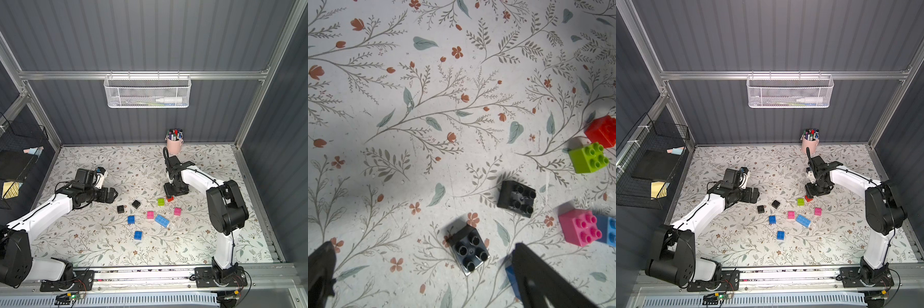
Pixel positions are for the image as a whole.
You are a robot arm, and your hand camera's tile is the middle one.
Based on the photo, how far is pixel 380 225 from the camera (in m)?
0.164

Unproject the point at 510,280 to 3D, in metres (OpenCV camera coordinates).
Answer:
(0.053, 0.135, 0.210)

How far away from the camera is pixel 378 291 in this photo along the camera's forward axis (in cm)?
15.5

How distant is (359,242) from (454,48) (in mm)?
246

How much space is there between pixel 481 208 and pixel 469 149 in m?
0.067

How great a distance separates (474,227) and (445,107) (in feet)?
0.451

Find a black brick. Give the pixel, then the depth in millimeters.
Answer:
[471,249], 179 millimeters

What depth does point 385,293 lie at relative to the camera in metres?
0.157

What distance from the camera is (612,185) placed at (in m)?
0.299

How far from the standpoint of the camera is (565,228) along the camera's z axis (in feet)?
0.811

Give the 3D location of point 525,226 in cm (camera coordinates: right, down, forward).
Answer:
(7.4, 8.3, 23.1)

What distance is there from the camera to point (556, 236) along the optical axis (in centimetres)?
24.7

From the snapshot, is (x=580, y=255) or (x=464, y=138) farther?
(x=580, y=255)

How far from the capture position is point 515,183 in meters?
0.213

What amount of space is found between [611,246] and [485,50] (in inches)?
11.16

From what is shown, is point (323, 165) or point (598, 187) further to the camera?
point (598, 187)

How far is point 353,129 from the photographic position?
0.167 m

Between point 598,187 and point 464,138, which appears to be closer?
point 464,138
